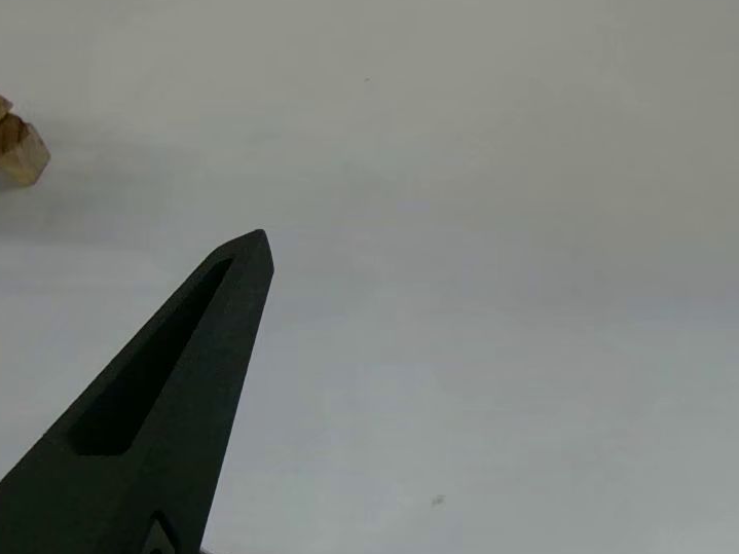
- Which sits closer to the camera, point (542, 464) or point (122, 477), in this frame?
- Point (122, 477)
- How far does point (122, 477) sit from point (556, 542)? Give it in millimetres.
- About 250 mm
- What's the depth to point (285, 331)? Give it in millimetres.
- About 372 mm
- What's the camera's distance to point (146, 375)? Give it in millimetres.
- About 95 mm
- Checking: how far is point (542, 464) from point (146, 375)? Give it in millimetres.
- About 251 mm
- Find the distance between point (70, 138) and the camera. Give it in millimetres.
- About 503 mm
